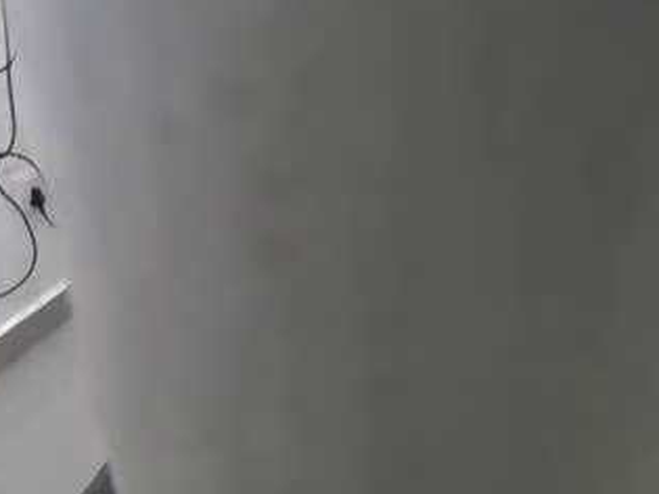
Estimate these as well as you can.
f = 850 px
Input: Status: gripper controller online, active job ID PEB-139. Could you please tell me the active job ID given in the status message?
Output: PEB-139
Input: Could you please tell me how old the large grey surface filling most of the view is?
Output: I'm afraid the photo can't tell me how old it is.
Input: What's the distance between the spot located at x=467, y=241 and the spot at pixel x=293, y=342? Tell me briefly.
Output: Around 1.2 centimeters.
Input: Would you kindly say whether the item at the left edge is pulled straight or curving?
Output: It is curving, with a loop hanging at the left edge.
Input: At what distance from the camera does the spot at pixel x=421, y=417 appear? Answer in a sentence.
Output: I'd estimate 5.3 centimeters.
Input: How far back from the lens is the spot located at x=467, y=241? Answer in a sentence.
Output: It's 4.9 centimeters away.
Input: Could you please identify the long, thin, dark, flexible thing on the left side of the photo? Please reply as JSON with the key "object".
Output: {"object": "cable"}
